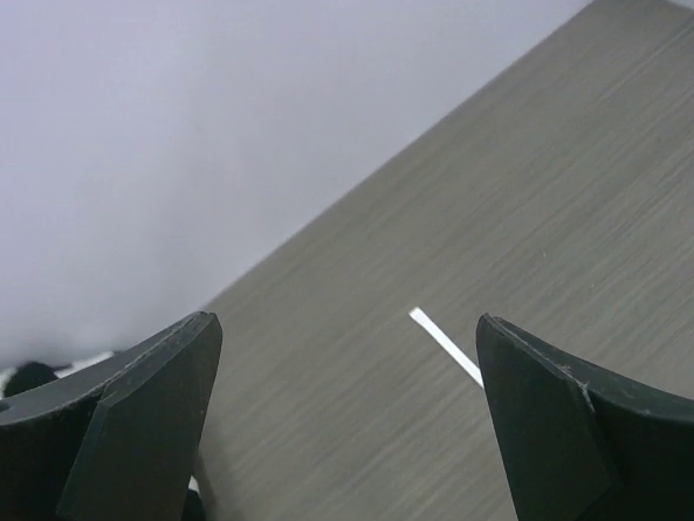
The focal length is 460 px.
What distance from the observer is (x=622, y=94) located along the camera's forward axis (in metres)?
0.62

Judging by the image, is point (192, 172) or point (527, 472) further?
point (192, 172)

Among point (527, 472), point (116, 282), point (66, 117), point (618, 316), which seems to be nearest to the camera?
point (527, 472)

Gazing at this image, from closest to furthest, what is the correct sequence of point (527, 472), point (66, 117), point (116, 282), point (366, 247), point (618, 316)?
point (527, 472)
point (66, 117)
point (618, 316)
point (116, 282)
point (366, 247)

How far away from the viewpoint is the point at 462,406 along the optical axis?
0.49 metres

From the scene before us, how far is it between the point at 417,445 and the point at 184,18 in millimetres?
475

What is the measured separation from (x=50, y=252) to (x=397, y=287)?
39.0 cm

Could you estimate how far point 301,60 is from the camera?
0.50m

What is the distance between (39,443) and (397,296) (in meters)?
0.52

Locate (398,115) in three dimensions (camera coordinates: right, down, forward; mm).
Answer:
(72, -201, 639)

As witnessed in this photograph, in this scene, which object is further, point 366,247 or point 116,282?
point 366,247

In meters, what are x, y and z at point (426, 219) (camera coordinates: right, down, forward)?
(0.107, -0.055, 0.618)

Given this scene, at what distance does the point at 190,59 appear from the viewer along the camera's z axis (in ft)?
1.44

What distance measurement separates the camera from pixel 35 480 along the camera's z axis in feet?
0.21

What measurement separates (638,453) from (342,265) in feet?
1.85

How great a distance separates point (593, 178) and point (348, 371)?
0.39 meters

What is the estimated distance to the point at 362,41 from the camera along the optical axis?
0.53 metres

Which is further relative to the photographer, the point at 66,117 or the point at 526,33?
the point at 526,33

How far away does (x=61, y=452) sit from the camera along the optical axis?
70mm

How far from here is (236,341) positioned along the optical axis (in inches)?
24.44

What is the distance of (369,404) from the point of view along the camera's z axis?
1.716ft

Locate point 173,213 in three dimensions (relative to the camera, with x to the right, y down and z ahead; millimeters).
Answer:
(-201, -54, 539)

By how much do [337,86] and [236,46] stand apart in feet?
0.45
